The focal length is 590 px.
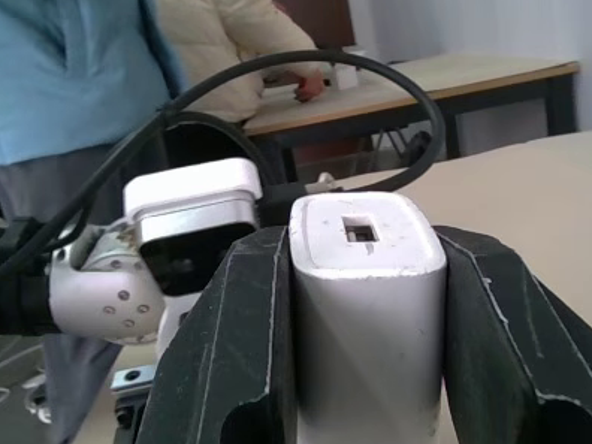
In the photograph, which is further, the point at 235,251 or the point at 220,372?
the point at 235,251

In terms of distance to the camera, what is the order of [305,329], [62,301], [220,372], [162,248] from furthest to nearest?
[62,301] > [162,248] > [305,329] > [220,372]

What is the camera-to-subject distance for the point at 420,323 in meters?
0.082

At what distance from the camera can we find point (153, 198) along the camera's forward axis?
21.0 cm

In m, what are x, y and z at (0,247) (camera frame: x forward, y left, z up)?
(0.304, 0.151, -0.013)

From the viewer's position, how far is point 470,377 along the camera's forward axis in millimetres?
74

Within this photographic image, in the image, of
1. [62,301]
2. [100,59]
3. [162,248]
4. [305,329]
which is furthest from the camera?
[100,59]

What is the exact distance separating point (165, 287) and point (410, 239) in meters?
0.153

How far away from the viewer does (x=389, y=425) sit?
8.9 cm

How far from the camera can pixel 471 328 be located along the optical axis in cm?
7.4

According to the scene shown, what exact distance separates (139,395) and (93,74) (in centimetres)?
66.2

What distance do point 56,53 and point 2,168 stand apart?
17.6 centimetres

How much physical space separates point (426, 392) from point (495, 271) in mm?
24

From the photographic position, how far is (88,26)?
0.762 metres

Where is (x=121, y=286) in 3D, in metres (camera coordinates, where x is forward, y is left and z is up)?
(0.305, 0.089, -0.033)

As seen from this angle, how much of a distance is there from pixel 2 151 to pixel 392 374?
824 millimetres

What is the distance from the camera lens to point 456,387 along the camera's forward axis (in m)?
0.080

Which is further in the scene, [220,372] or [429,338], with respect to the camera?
[429,338]

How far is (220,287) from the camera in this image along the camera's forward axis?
0.246ft

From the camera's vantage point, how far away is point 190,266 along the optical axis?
0.698 feet

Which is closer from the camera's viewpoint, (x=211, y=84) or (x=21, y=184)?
(x=211, y=84)

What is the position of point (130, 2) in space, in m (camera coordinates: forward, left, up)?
(0.811, 0.232, 0.309)
